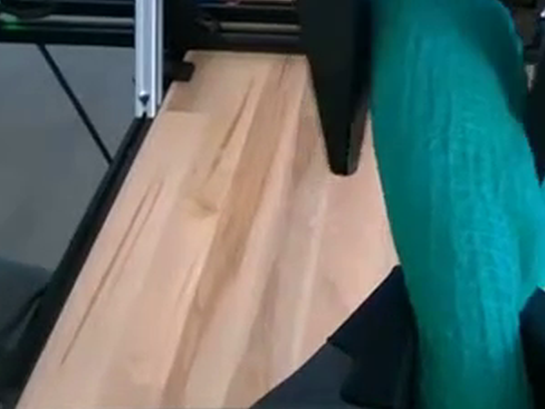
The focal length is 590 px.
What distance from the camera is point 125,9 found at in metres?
0.71

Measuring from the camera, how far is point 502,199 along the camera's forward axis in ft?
0.26

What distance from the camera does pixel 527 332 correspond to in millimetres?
75

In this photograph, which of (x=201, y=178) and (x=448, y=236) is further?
(x=201, y=178)

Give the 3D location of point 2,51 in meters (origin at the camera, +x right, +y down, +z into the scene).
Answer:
(-0.828, -0.486, 2.063)

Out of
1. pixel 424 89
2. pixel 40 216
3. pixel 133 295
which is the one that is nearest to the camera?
pixel 424 89

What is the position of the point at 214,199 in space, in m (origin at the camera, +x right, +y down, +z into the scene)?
(-0.046, -0.004, 0.533)

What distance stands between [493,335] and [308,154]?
482mm

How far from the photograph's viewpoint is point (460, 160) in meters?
0.08

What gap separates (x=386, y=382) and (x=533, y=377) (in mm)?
23

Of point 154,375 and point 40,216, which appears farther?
point 40,216

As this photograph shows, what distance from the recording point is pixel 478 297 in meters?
0.07

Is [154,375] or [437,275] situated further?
[154,375]

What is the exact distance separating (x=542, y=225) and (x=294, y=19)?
2.006ft

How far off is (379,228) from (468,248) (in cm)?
41.4

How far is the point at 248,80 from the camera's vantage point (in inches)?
24.65

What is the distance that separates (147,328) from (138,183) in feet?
0.48

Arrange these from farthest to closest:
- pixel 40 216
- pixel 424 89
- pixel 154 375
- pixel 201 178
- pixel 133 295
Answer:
pixel 40 216
pixel 201 178
pixel 133 295
pixel 154 375
pixel 424 89

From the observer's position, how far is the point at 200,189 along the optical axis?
0.54 metres

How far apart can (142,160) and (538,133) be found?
0.51m

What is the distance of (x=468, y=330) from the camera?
7.0 centimetres

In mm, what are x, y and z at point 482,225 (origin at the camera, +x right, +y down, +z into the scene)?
(29, 3, 76)

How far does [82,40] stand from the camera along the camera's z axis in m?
0.70
